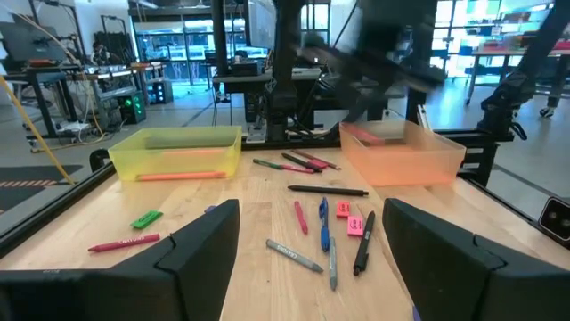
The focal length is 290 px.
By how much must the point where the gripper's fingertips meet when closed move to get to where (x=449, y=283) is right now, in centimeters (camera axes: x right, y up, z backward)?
(3.0, -1.1, 3.9)

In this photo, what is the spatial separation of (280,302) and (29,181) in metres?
3.427

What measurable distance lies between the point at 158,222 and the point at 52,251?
13.4 centimetres

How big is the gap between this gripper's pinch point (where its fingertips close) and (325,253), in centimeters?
27.7

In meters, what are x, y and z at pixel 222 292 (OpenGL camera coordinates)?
(-0.019, -0.038, -0.086)

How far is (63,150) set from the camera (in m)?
3.554

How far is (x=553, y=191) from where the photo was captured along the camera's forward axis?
2278 mm

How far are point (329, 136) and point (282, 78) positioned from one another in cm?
20.6

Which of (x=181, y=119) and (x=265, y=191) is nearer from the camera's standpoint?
(x=265, y=191)

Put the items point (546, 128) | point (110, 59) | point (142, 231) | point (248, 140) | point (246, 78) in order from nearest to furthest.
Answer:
point (142, 231), point (248, 140), point (246, 78), point (546, 128), point (110, 59)

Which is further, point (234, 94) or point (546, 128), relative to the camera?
point (546, 128)

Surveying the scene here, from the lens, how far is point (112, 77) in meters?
4.361

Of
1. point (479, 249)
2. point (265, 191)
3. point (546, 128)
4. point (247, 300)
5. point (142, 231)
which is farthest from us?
point (546, 128)

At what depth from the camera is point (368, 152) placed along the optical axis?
20.90 inches

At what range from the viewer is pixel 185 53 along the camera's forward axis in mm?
4847

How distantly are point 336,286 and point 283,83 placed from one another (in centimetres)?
50.3

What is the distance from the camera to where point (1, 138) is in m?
3.991

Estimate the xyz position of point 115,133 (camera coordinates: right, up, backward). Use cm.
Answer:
(-253.1, 44.1, -421.5)

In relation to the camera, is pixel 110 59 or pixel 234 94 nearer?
pixel 234 94

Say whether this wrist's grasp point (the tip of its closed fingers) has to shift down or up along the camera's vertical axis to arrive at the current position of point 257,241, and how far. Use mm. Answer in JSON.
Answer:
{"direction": "down", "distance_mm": 87}

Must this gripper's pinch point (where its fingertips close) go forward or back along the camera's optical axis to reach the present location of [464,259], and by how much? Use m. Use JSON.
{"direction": "back", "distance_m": 0.044}

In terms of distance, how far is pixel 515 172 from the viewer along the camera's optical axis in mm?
2631

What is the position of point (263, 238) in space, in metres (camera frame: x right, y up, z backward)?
(-0.033, -0.104, -0.400)

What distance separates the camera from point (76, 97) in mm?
3847

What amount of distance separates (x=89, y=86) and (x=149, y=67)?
1143 millimetres

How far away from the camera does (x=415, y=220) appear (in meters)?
0.085

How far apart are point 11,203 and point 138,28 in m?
3.425
